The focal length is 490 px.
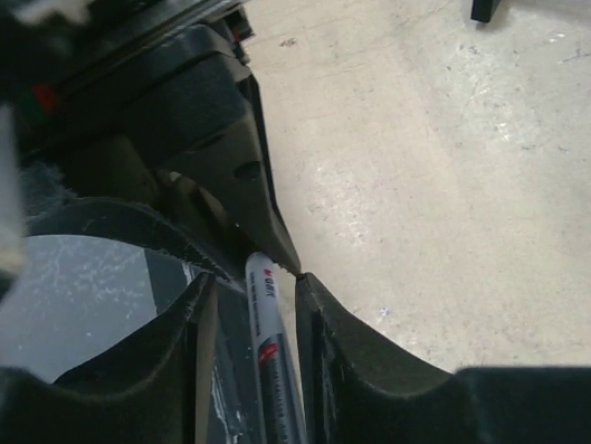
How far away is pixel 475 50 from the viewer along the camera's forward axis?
13.26 inches

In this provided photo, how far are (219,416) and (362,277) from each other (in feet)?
0.565

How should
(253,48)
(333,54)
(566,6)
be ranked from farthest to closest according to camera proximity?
(253,48)
(333,54)
(566,6)

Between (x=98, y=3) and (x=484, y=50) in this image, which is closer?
(x=98, y=3)

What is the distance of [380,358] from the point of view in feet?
0.296

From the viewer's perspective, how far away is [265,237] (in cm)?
16.2

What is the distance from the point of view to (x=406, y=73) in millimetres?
359

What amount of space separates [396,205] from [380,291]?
0.205ft

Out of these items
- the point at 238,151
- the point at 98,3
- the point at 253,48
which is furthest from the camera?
the point at 253,48

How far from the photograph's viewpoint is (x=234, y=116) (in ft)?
0.313

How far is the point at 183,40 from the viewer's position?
8.7cm

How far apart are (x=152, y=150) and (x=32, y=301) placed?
1.736ft

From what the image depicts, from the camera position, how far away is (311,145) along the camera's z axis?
39.1 centimetres

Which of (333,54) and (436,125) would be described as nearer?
(436,125)

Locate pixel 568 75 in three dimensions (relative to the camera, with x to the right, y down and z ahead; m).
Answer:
(0.167, -0.090, 0.309)

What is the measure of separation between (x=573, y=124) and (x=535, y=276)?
0.095 meters

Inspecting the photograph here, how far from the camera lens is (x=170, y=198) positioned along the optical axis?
0.136 m

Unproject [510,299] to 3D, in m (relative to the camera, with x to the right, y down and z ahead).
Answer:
(0.134, 0.049, 0.313)

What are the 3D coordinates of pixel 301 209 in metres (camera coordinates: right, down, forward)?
(0.004, -0.010, 0.390)

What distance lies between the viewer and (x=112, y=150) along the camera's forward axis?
11.3 centimetres

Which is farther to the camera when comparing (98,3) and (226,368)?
(226,368)

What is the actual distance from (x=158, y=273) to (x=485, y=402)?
0.439 m

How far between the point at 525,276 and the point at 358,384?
0.270 meters
